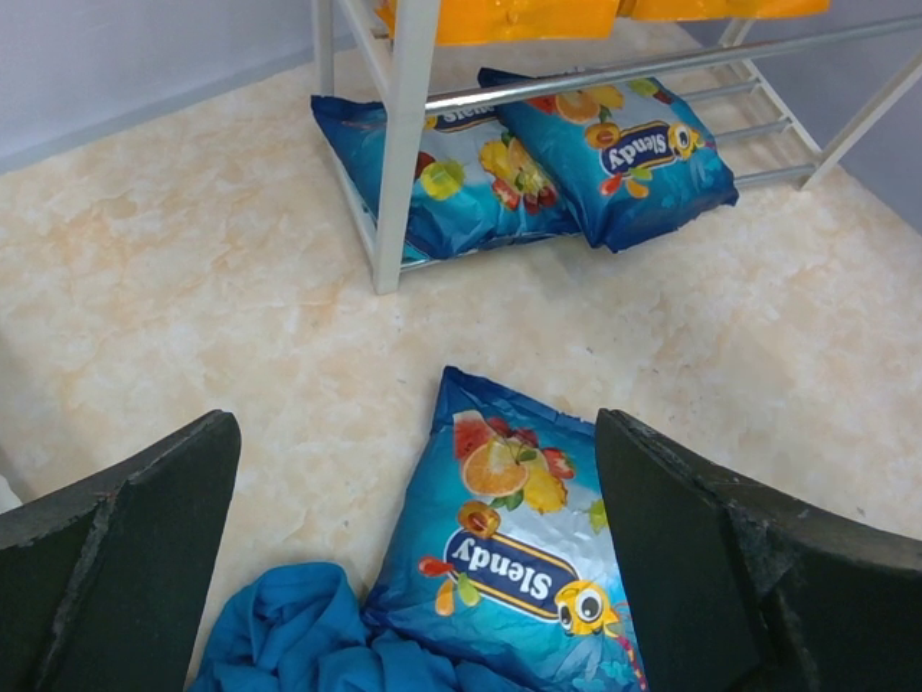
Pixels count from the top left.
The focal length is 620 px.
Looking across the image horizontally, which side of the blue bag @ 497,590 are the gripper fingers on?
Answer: left
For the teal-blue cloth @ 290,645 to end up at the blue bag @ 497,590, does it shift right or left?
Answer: right
